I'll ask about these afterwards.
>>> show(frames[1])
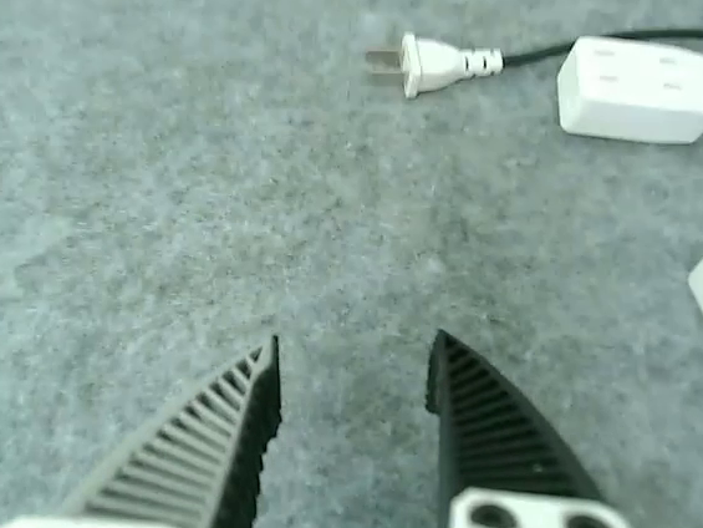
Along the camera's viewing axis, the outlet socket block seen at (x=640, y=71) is 19.3 cm out.
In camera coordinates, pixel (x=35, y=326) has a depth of 18.4 cm.
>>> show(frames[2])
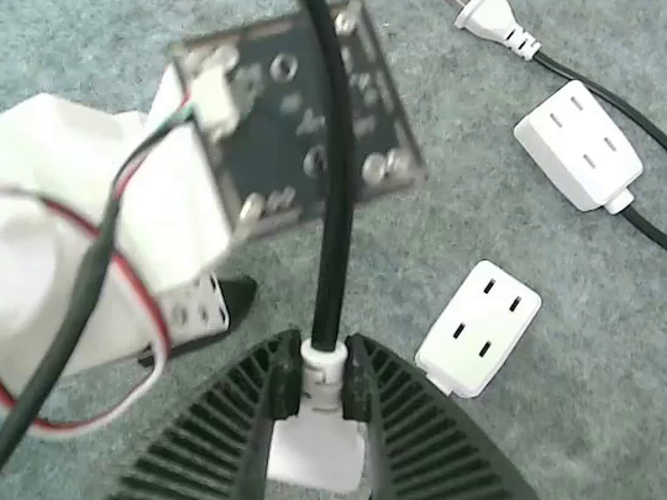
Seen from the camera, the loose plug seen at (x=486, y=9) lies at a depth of 24.9 cm.
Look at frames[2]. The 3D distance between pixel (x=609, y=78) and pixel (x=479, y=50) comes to 6.1 cm.
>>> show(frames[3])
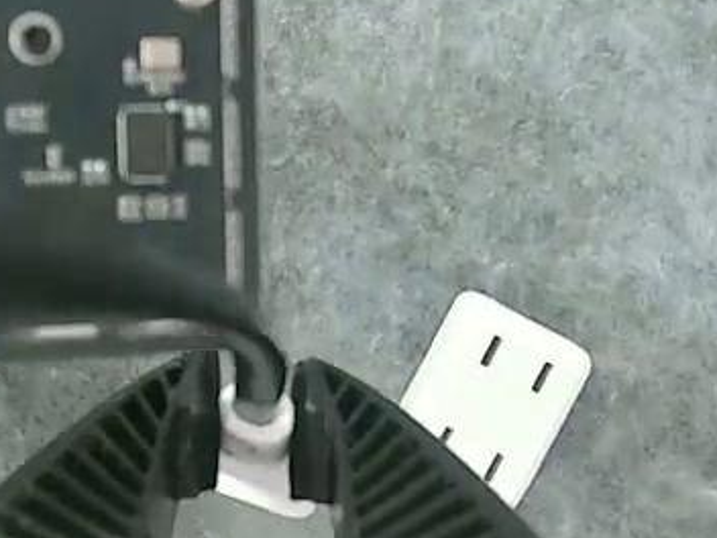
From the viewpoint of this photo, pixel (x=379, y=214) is 21.8 cm away.
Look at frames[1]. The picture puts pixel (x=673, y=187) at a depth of 19.7 cm.
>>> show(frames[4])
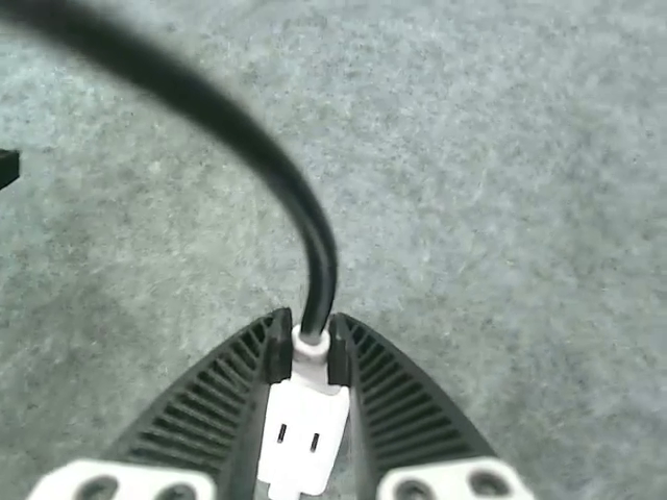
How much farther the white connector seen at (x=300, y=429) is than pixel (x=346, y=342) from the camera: 4.4 cm.
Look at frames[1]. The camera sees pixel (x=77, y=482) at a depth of 16.1 cm.
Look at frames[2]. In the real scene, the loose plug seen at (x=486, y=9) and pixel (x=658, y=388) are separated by 18.0 cm, point to point.
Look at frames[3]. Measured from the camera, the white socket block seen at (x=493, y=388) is 19.7 cm away.
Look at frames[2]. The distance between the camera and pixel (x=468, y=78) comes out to 25.5 cm.
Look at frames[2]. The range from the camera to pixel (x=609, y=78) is 25.4 cm.
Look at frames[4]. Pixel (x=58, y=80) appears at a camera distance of 22.7 cm.
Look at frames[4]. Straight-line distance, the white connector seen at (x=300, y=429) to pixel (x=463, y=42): 19.2 cm.
